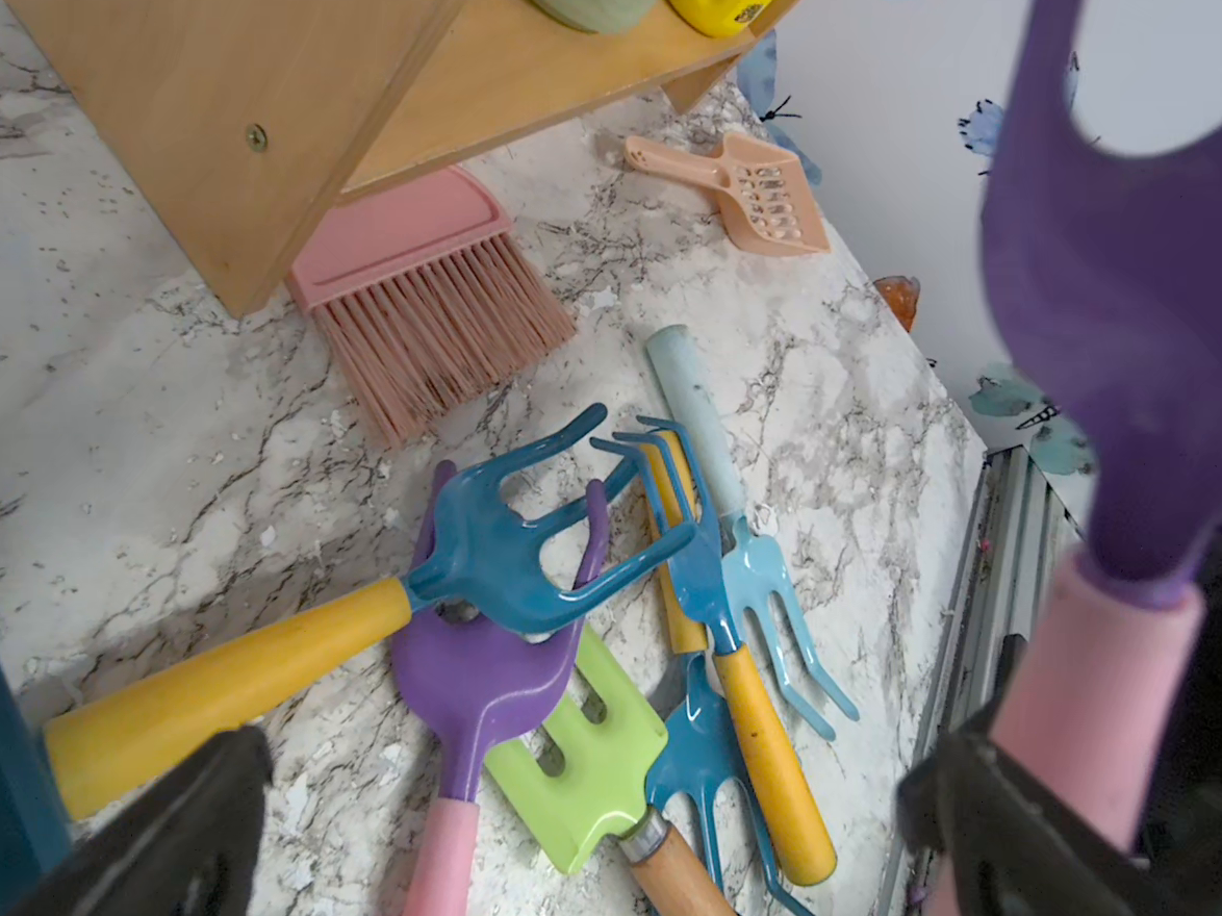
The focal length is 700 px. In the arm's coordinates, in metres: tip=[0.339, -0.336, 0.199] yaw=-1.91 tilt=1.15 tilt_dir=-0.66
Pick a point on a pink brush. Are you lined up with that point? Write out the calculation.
Pink brush: at (432, 298)
Going straight down, the gripper lands at: (268, 821)
Gap right in the picture ≈ 0.021 m
Gap up in the picture ≈ 0.192 m
Picture right, in the arm's axes = (cos(yaw), sin(yaw)) = (cos(-1.91), sin(-1.91)) = (-0.333, -0.943)
Picture up, in the arm's axes = (-sin(yaw), cos(yaw)) = (0.943, -0.333)
Move = gap right * picture right + gap up * picture up = 0.021 * (-0.333, -0.943) + 0.192 * (0.943, -0.333) = (0.174, -0.084) m
Goal = tip + move = (0.339, -0.336) + (0.174, -0.084) = (0.513, -0.420) m
Length of the move = sqrt(0.174^2 + (-0.084)^2) = 0.193 m
Lined up (within 0.02 m)? 0.193 >= 0.02, so no
